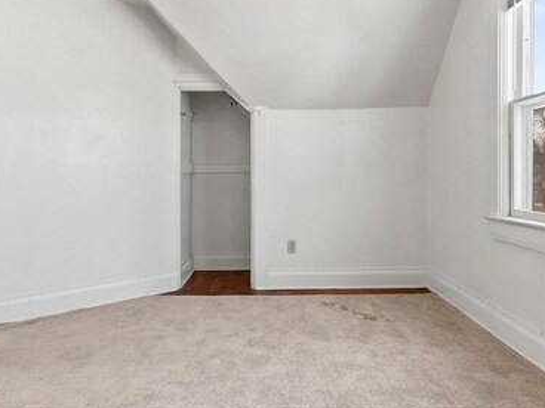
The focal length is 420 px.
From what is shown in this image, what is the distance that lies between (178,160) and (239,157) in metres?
1.05

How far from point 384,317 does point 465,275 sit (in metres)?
0.64

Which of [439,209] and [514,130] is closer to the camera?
[514,130]

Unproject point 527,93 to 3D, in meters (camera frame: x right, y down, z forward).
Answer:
(1.41, -0.61, 2.30)

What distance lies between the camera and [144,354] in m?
2.25

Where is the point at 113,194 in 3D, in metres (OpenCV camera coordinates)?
(-1.24, -0.08, 3.19)

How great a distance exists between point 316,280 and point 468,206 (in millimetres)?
1386

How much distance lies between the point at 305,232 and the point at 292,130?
2.95ft

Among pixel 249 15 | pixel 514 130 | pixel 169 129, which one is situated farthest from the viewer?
pixel 169 129

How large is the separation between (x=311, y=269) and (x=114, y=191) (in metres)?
1.76

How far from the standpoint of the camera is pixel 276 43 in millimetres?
3098

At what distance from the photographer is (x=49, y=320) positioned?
2.79 m

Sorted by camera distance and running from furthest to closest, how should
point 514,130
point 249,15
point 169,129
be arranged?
point 169,129, point 249,15, point 514,130

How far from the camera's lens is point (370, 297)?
3297 millimetres

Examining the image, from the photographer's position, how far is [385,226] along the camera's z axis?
3.64 metres

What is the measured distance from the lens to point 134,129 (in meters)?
3.27

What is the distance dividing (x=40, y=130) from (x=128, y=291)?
4.46 ft

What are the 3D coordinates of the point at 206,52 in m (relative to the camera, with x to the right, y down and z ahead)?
(-0.51, -1.18, 3.15)

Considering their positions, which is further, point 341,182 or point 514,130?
point 341,182

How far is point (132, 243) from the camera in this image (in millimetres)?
3298

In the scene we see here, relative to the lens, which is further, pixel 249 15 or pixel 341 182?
pixel 341 182

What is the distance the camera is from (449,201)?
3.17 m

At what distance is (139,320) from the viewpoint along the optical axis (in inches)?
110
